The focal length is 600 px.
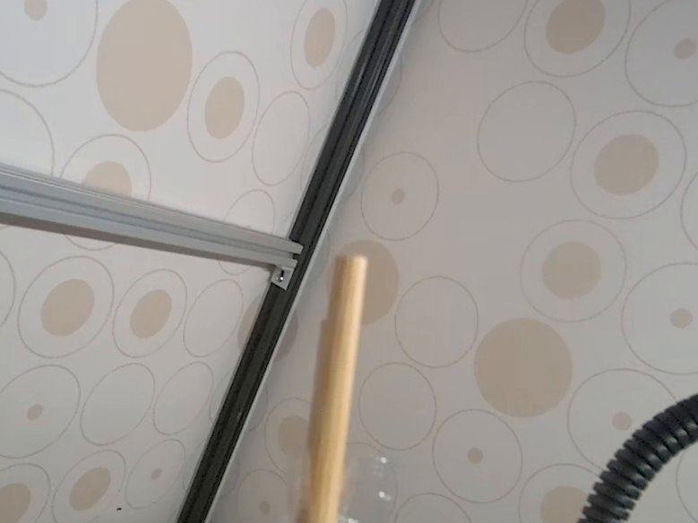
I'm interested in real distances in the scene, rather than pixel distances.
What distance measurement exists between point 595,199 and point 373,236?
0.257m

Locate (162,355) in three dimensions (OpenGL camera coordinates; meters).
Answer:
(-0.229, -0.107, -0.699)

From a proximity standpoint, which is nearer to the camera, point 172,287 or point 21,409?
point 21,409

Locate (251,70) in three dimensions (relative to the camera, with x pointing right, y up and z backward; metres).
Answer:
(-0.108, 0.183, -0.657)

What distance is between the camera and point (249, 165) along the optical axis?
0.706m

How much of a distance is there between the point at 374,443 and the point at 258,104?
41.3 centimetres

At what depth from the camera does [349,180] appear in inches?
32.55

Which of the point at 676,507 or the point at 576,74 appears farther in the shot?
the point at 576,74

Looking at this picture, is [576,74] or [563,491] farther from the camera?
[576,74]

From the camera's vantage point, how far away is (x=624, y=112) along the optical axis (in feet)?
2.276

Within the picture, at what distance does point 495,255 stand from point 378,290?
15.0cm

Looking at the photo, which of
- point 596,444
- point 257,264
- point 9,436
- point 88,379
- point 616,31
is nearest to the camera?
point 9,436

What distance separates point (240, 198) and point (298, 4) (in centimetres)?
20.1

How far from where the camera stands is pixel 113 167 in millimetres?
547

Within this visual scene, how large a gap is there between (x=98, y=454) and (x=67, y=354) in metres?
0.154

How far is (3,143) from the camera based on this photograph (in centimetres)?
45.4

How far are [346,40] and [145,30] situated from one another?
30.6cm

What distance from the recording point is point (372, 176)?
2.665 feet

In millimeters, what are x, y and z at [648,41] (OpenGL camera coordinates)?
(298, 203, -692)

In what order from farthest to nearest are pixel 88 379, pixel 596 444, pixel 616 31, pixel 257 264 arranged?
pixel 257 264, pixel 616 31, pixel 596 444, pixel 88 379

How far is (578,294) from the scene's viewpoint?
2.261ft

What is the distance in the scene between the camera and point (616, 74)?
702mm

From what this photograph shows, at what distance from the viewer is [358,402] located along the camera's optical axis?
0.785 m
